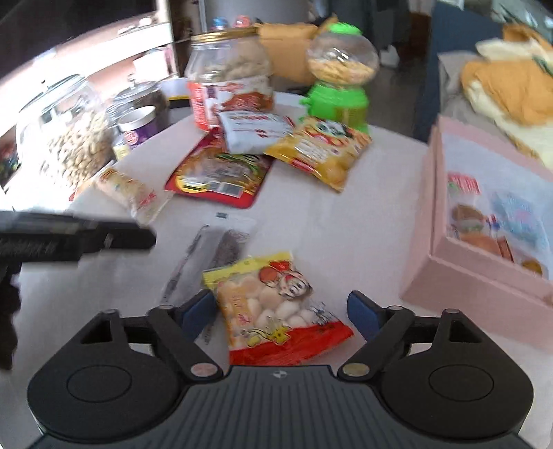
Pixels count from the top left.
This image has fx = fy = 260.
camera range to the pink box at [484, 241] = 155 mm.
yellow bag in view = Yes.
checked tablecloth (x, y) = Not visible.
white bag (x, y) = [255, 131]
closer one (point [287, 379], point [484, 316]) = Point [287, 379].
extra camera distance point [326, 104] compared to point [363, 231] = 75 mm.
